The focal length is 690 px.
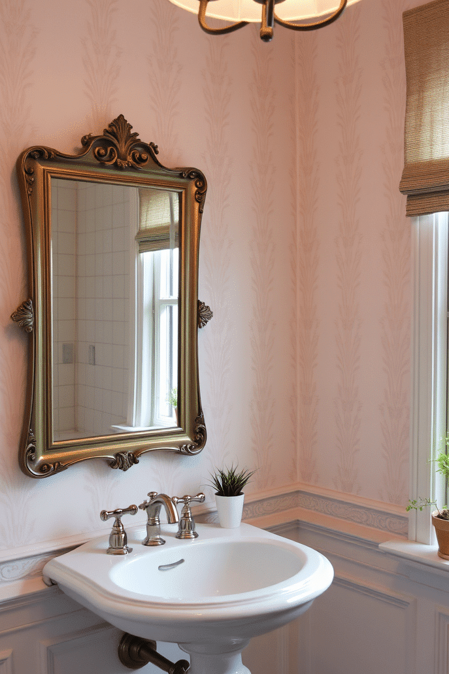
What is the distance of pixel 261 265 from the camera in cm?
229

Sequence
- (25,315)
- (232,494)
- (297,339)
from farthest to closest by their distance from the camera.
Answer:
(297,339) > (232,494) > (25,315)

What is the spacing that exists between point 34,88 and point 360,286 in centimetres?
110

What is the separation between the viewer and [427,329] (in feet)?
6.44

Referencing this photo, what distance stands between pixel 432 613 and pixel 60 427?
1.15m

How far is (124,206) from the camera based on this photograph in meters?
1.91

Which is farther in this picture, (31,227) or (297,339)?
(297,339)

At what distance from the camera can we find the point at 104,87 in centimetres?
190

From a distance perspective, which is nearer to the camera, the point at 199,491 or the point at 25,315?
the point at 25,315

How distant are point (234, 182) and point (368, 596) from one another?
1363 millimetres

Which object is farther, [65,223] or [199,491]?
[199,491]

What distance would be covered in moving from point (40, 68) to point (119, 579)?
50.6 inches

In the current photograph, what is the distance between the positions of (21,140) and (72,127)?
154 millimetres

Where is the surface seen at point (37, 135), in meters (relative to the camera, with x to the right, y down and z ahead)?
(-0.47, -0.51, 1.77)

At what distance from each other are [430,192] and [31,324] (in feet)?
3.68

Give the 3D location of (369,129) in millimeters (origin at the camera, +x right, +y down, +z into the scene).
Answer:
(445, -636, 2130)

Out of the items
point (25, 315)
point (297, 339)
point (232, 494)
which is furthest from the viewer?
point (297, 339)

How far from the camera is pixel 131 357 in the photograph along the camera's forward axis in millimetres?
1918

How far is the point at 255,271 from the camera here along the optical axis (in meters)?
2.27

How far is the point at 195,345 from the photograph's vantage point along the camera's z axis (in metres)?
2.06

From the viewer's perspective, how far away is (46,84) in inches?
70.3

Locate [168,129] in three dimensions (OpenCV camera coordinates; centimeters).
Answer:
(-16, -60, 204)

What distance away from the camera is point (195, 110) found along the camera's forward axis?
82.7 inches
